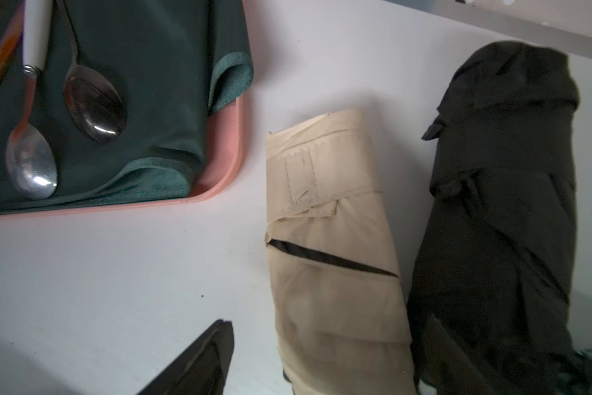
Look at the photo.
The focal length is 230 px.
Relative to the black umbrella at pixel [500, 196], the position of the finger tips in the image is lower.
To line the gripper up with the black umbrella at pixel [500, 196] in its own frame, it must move 4.4 cm up.
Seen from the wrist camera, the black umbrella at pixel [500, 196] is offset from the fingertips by 7.8 cm right.
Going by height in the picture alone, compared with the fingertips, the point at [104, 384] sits lower.
